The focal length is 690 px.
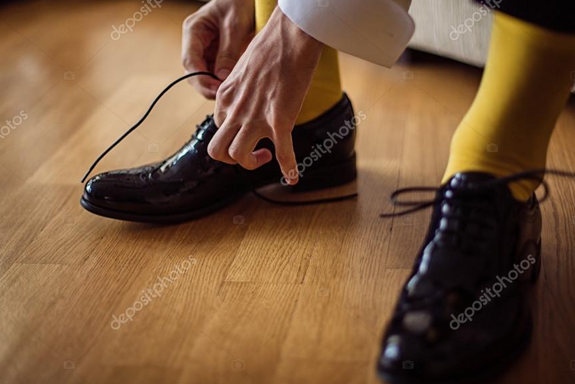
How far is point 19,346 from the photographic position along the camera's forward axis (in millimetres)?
662

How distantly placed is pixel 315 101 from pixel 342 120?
1.9 inches

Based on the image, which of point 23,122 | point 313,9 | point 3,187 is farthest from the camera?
point 23,122

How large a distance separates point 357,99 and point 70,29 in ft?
2.65

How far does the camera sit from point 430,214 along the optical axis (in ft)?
2.82

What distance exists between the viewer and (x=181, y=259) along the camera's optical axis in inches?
31.1

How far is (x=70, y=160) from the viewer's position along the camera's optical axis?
3.43 feet

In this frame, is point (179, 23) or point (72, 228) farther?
point (179, 23)

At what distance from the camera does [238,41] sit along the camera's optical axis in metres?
0.90

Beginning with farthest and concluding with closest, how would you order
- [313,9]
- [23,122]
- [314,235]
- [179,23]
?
[179,23] > [23,122] > [314,235] > [313,9]

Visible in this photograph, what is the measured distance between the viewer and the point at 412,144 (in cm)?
104

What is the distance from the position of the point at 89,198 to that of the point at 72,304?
16 centimetres

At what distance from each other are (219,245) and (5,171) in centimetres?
41

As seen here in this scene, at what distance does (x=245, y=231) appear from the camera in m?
0.84

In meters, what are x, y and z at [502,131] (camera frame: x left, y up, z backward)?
(-0.20, 0.06, -0.65)

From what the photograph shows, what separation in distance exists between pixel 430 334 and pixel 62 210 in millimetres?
557

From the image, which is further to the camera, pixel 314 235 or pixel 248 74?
pixel 314 235

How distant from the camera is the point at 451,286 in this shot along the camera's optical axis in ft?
1.91

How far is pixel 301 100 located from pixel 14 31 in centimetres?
119

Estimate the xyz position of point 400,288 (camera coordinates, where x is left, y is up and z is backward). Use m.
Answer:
(-0.12, -0.10, -0.72)

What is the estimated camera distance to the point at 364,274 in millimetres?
745

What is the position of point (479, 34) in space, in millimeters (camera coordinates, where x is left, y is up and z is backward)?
(-309, 253, -1102)
